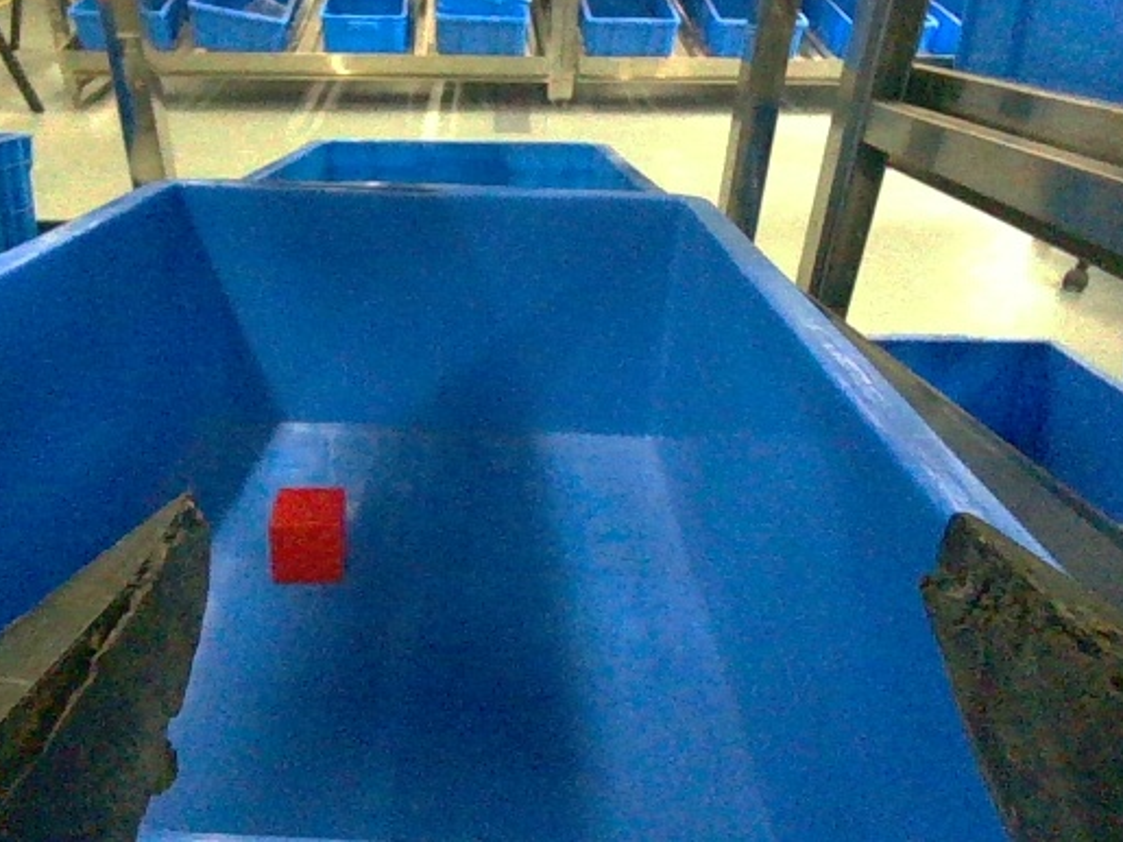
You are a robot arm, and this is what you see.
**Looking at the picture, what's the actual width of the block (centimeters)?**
3.9 cm

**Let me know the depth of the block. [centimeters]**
43.6 cm

